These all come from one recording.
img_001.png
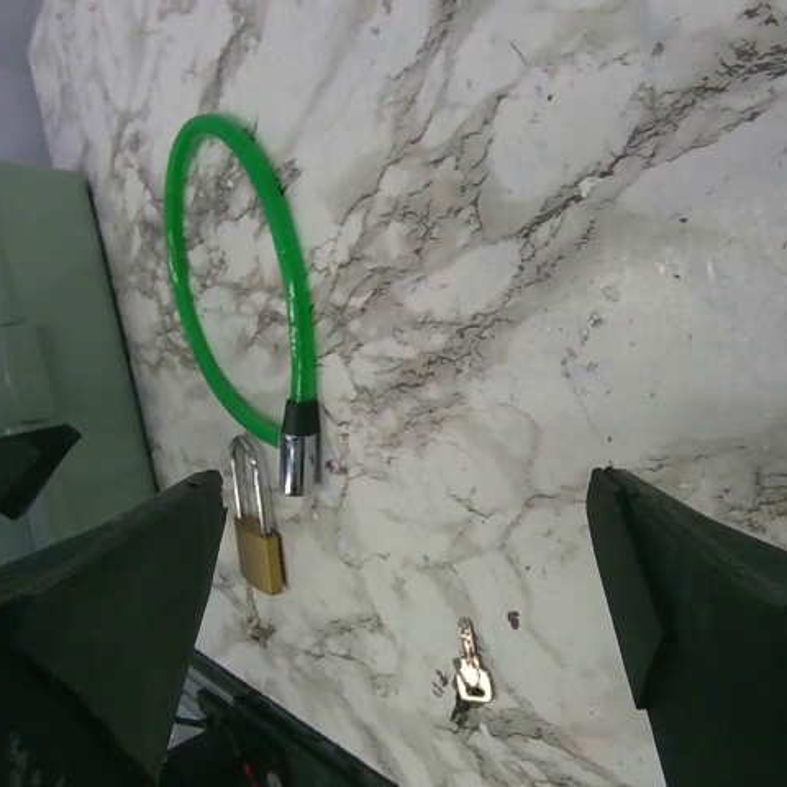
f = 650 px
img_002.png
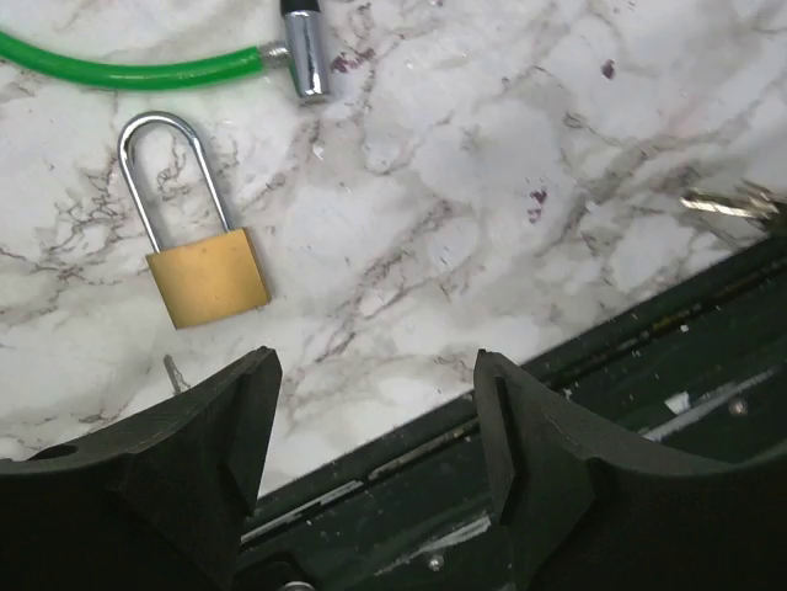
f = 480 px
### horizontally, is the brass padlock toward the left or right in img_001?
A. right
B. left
B.

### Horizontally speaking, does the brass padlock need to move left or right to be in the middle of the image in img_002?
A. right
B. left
A.

